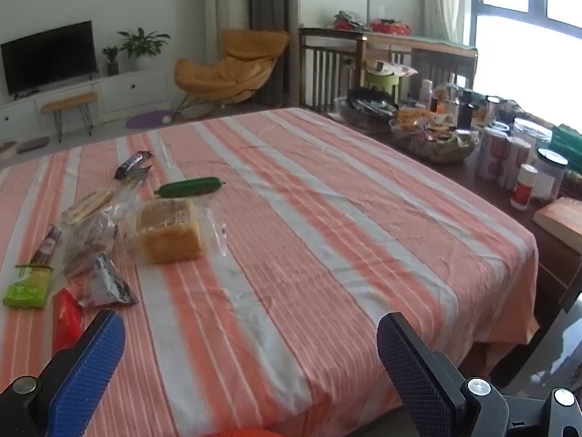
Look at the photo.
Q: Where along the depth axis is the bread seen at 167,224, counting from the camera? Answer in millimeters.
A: 358
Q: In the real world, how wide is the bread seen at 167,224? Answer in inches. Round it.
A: 3
